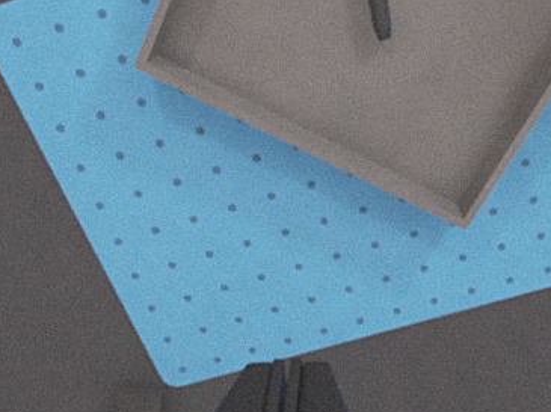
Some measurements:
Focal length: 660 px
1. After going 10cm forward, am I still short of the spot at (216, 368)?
Yes.
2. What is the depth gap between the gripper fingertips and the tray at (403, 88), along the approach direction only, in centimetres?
28.6cm.
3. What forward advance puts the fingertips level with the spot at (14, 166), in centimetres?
28.5cm.
